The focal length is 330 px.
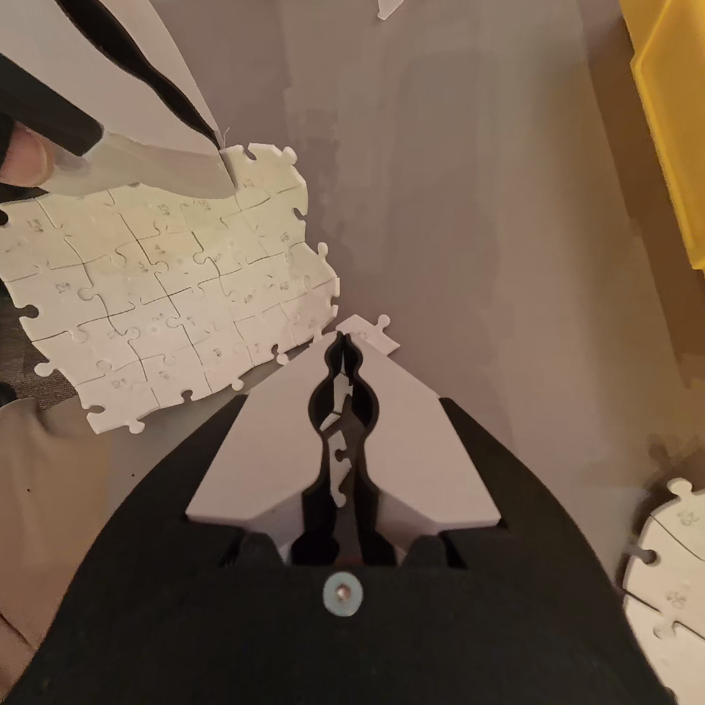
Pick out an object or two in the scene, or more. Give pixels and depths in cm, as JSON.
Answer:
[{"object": "curved puzzle panel", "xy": [170, 280], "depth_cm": 15.2}, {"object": "desk", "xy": [480, 229], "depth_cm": 15.4}]

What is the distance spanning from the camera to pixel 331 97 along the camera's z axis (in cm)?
19.3

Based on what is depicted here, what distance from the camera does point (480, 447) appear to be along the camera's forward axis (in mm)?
80

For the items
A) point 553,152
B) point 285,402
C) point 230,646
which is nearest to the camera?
point 230,646

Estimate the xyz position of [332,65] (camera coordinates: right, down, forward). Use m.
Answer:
(-0.013, -0.175, 0.210)

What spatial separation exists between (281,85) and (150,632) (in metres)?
0.272

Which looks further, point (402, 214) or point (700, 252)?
point (402, 214)

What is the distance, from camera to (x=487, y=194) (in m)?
0.157

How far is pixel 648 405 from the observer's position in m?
0.123

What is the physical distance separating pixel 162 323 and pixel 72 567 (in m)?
0.209

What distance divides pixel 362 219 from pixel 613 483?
0.504ft

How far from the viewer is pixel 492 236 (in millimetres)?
152

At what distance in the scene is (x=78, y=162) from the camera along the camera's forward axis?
0.108 m

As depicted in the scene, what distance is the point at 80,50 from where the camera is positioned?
0.087 metres

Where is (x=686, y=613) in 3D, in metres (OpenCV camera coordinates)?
(0.106, 0.084, 0.106)

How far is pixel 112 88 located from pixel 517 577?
151 millimetres

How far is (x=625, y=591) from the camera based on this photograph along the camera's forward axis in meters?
0.113

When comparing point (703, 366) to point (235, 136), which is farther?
point (235, 136)
